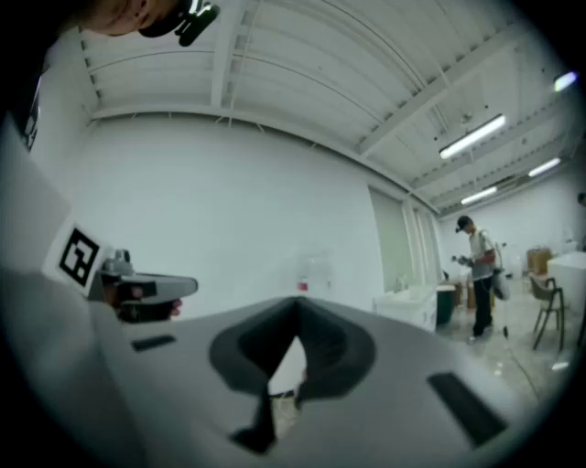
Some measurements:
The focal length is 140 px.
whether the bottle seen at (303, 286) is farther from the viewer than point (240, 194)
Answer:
no
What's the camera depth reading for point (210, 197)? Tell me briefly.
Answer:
Estimated at 1.008 m.
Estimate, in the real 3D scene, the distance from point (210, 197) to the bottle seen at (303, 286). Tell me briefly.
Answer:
approx 1.008 m
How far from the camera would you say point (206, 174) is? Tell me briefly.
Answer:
1.039 m, roughly.
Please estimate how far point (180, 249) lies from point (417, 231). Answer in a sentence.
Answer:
It comes to 4.059 m.
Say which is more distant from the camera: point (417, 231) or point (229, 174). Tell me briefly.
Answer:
Farther: point (417, 231)
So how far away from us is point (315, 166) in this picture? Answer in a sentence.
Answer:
The depth is 1.594 m.
